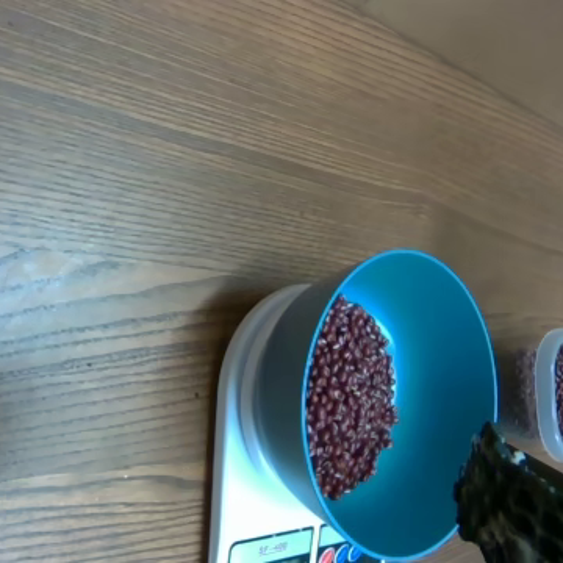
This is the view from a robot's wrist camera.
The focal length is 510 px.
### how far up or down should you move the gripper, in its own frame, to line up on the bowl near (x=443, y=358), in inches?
down by 5.0 in

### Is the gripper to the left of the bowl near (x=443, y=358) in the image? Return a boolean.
true

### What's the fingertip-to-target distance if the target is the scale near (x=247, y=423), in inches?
8.1 in

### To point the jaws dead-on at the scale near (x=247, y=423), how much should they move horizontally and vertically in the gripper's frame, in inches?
right by 0.3 in, down by 5.2 in

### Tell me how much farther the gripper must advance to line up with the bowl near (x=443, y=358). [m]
0.217 m

